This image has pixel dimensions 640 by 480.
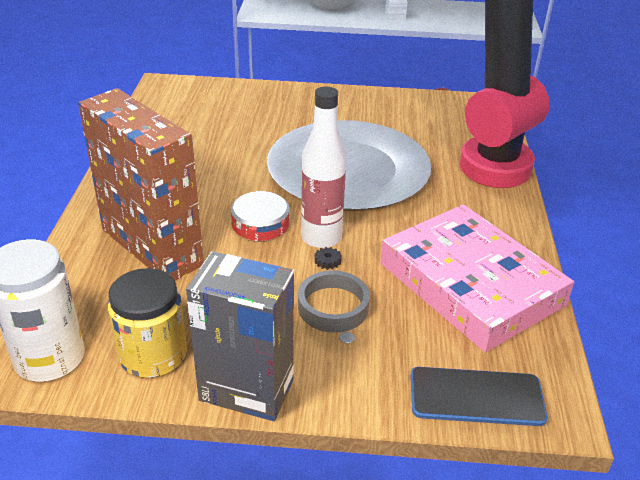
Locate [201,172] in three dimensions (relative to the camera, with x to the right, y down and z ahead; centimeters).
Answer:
(-19.3, -11.0, 122.1)

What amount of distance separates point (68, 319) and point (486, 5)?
727mm

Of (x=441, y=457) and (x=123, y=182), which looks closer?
(x=441, y=457)

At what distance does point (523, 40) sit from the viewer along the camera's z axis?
3.601ft

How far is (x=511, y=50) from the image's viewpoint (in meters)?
1.101

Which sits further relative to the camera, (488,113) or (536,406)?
(488,113)

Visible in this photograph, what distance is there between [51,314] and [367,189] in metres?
0.548

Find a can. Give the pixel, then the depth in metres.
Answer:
[260, 216], 1.073 metres

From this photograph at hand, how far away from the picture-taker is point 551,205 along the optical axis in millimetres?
2645

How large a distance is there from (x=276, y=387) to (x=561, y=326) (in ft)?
1.287

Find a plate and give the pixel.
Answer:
(370,163)

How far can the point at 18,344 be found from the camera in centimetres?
82.6

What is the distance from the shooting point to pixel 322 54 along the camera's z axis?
140.80 inches

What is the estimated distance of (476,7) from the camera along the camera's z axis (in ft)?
7.692

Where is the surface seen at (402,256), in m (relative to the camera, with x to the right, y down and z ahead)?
(0.110, 0.022, 1.000)

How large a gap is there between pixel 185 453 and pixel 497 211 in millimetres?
1034

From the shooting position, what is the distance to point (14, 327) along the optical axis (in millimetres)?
809

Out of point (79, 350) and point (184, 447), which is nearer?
point (79, 350)

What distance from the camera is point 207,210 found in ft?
3.740
